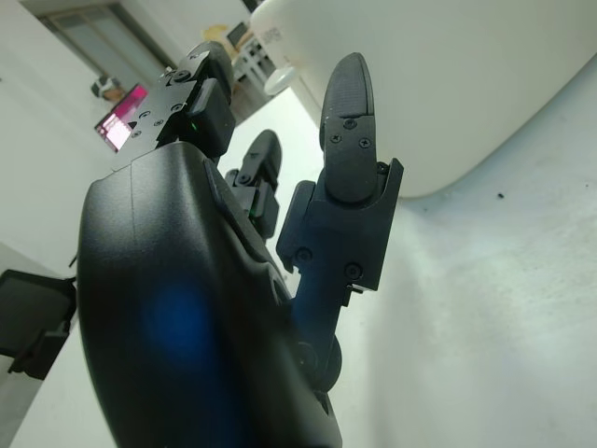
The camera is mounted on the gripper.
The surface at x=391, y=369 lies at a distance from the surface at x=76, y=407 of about 0.375 m.
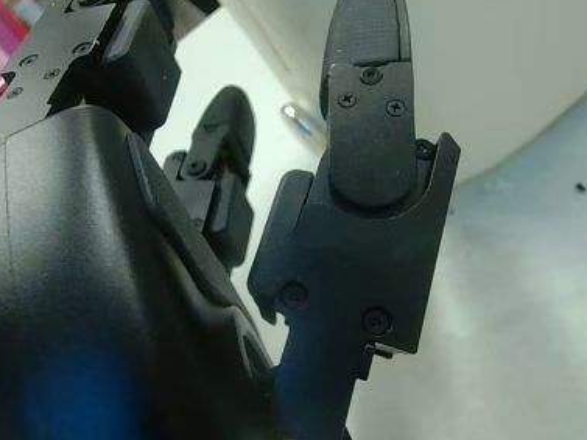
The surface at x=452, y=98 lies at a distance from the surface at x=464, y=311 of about 0.069 m.
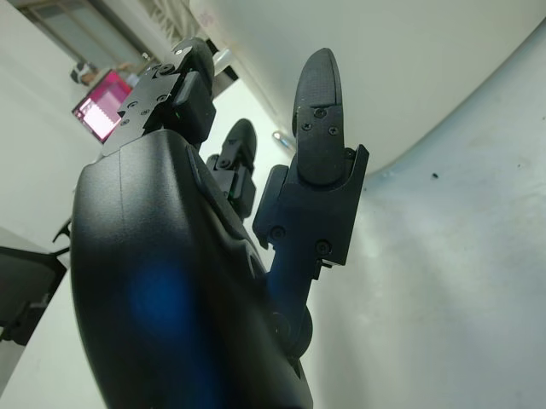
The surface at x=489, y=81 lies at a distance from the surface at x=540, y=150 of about 0.067 m.
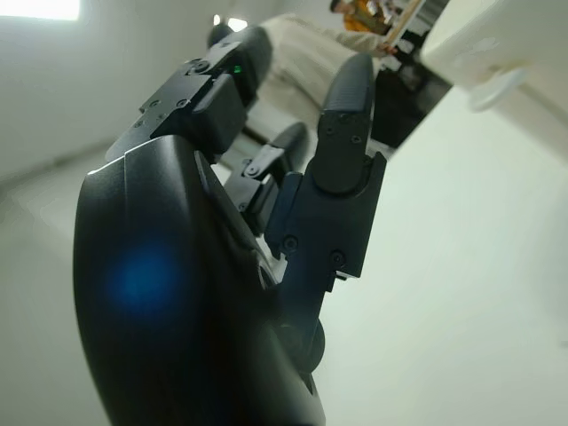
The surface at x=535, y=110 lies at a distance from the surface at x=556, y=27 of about 0.064 m.
